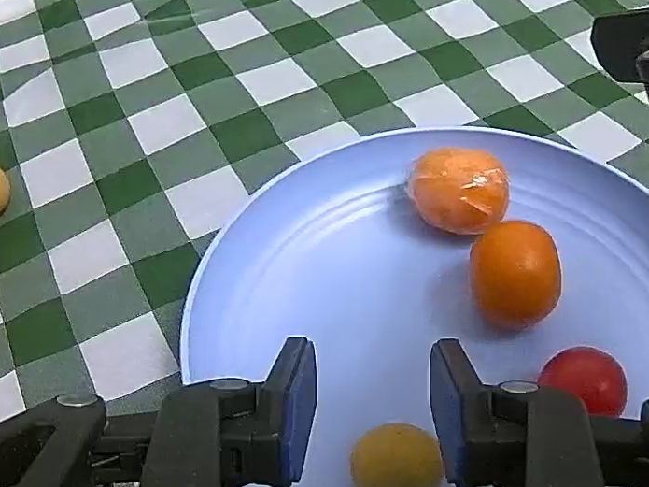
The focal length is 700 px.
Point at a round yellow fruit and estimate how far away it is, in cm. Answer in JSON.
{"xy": [397, 459], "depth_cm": 19.7}
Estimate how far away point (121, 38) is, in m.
0.385
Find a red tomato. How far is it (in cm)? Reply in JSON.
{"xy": [589, 374], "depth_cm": 21.4}
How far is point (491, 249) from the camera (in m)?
0.246
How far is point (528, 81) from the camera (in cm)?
37.3
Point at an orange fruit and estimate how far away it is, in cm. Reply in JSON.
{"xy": [512, 261], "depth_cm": 24.2}
